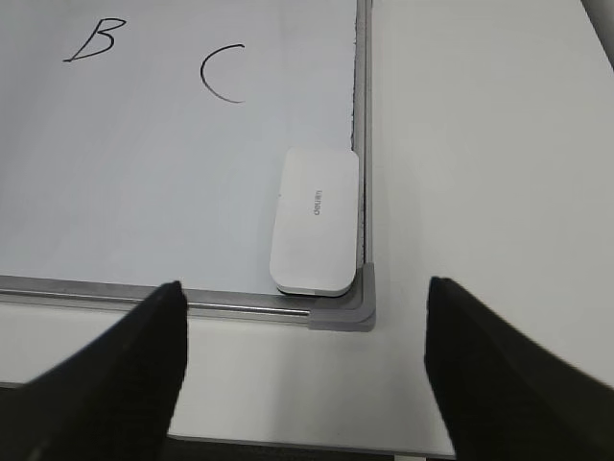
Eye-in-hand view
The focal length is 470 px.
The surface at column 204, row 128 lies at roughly 44 cm from the camera.
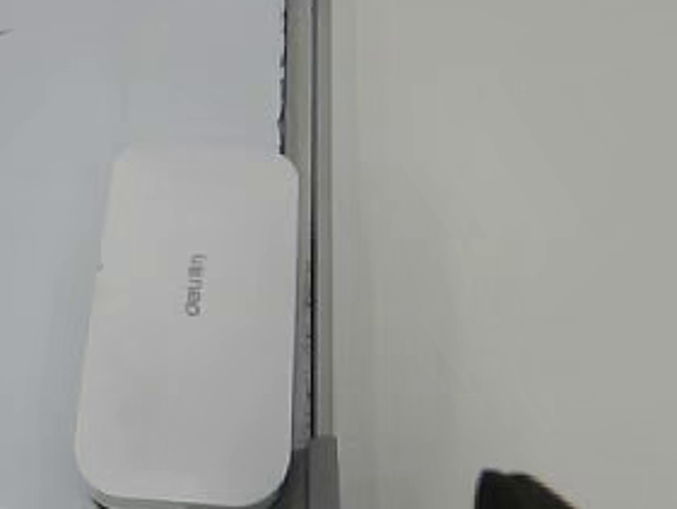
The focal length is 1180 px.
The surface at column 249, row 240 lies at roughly 36 cm from the camera.
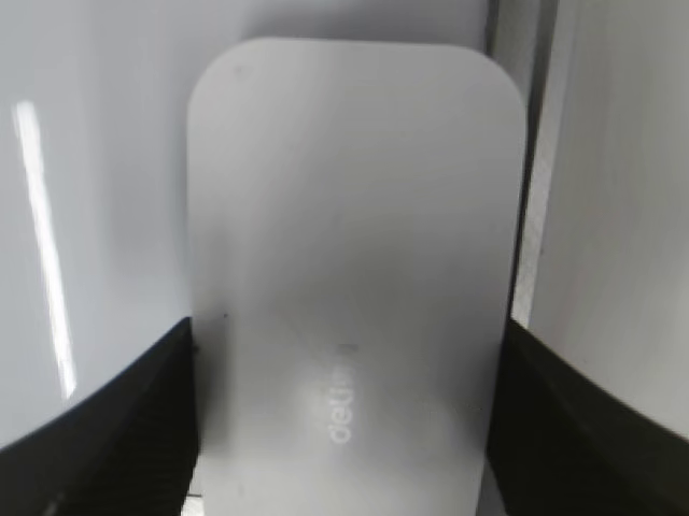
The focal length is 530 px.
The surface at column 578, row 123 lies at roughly 13 cm from the camera.
